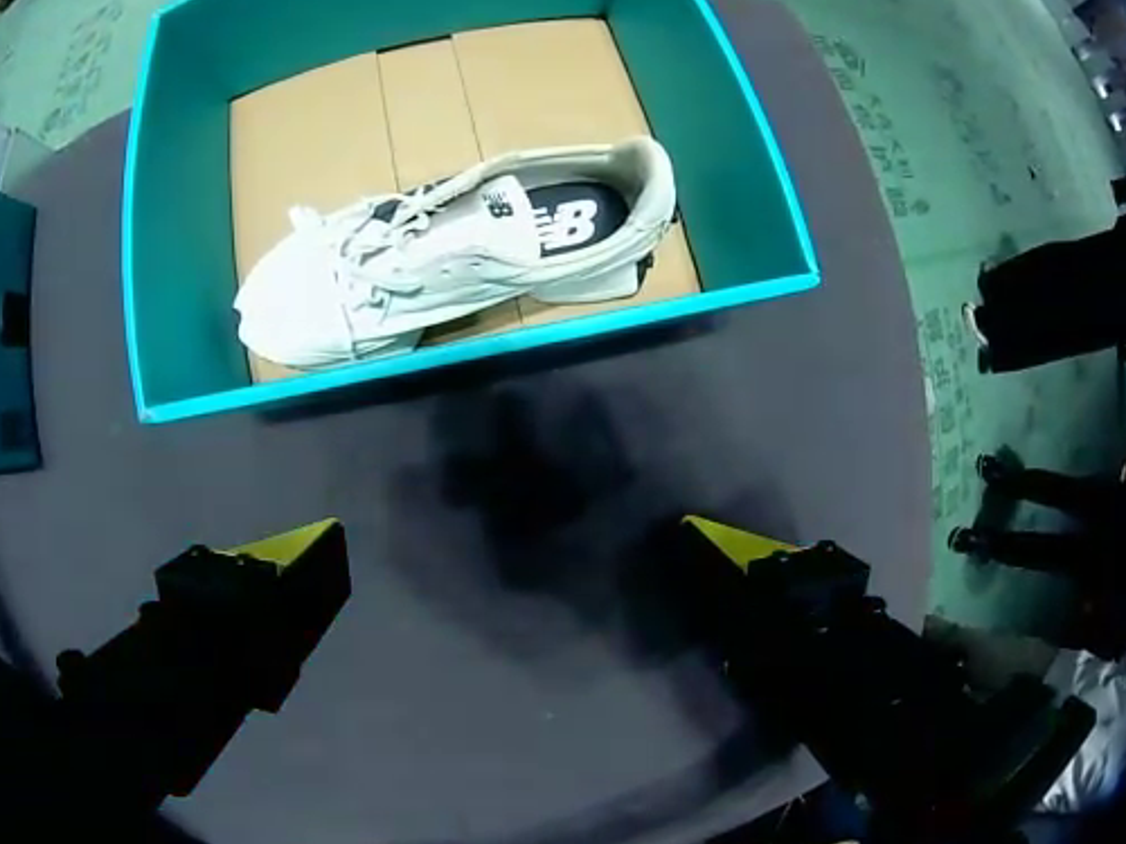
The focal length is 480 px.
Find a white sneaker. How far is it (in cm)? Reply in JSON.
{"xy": [456, 255], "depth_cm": 23.0}
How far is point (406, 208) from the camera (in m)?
0.26
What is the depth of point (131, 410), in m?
0.33
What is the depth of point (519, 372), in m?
0.34
